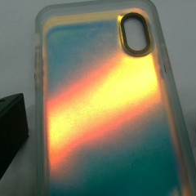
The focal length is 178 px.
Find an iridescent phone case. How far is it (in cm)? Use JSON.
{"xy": [104, 110], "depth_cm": 9.9}
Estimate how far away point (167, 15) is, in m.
0.119
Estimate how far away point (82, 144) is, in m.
0.094
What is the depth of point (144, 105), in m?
0.099
